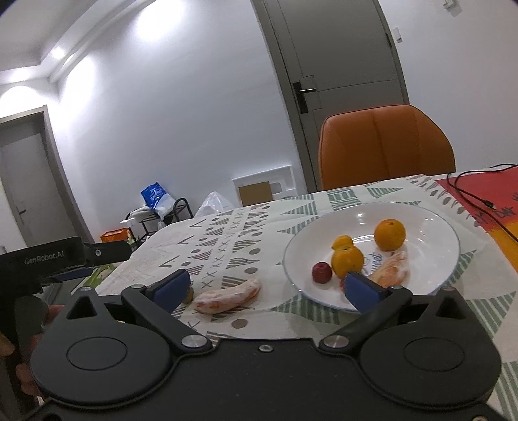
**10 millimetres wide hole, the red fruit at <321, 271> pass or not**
No.

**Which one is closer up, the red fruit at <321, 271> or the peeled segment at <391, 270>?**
peeled segment

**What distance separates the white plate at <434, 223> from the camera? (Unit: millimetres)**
251

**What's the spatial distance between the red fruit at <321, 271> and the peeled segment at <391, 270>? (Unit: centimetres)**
7.8

